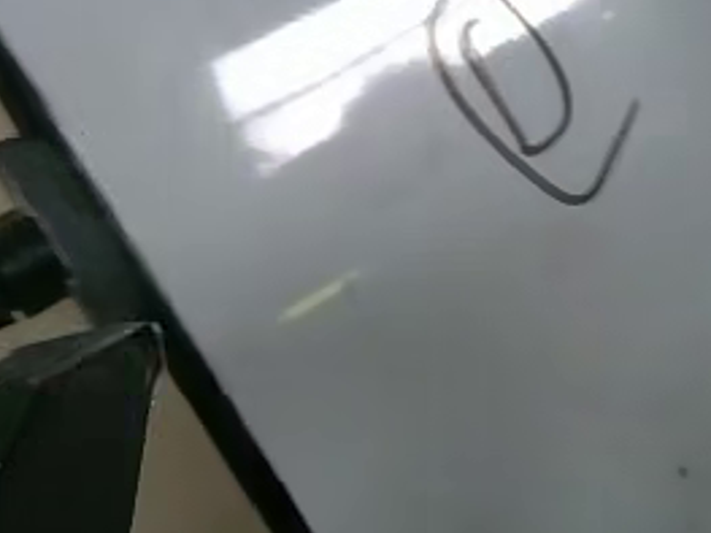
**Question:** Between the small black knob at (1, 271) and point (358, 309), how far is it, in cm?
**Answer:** 4.8cm.

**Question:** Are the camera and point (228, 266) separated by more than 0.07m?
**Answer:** Yep.

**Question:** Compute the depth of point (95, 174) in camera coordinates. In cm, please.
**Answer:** 14.4cm.

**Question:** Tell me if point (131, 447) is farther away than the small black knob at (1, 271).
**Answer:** Nope.

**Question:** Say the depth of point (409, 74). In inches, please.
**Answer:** 6.3in.

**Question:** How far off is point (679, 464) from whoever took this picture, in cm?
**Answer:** 16.1cm.

